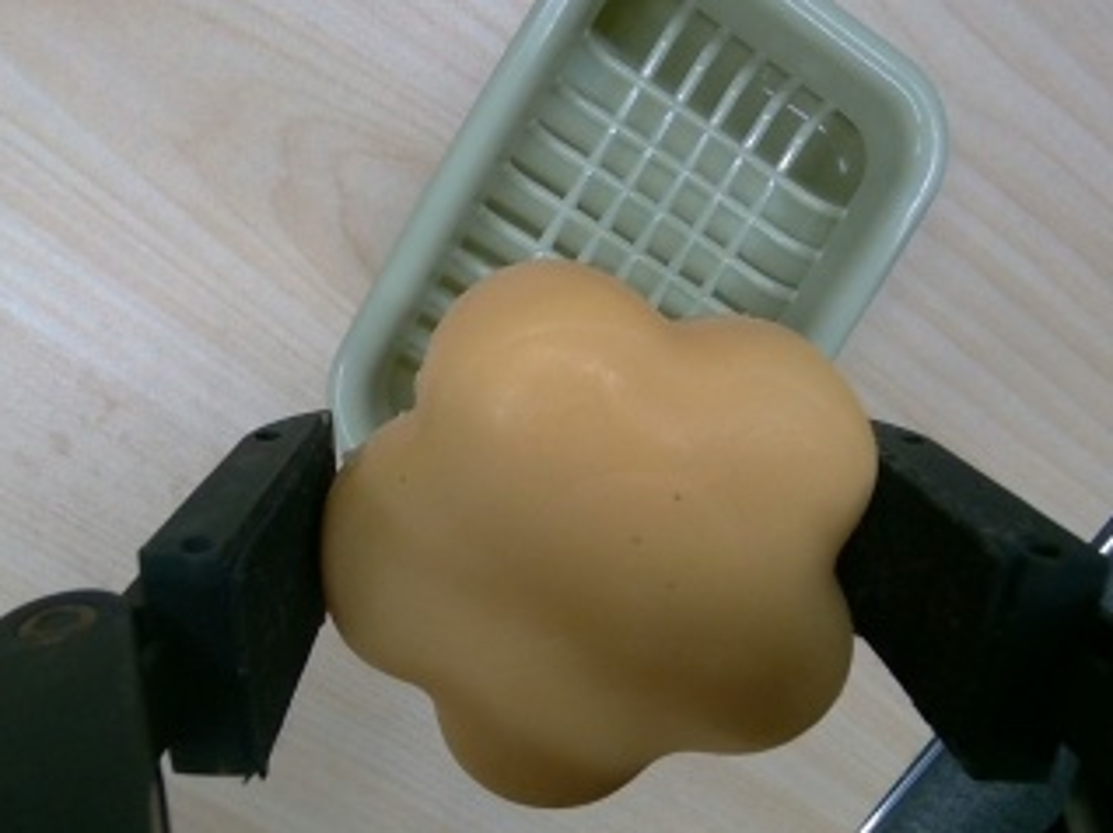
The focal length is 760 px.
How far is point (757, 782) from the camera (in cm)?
20.8
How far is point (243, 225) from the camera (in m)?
0.169
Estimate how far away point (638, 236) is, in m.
0.168
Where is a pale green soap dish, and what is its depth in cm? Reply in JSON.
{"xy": [698, 145], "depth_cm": 16.1}
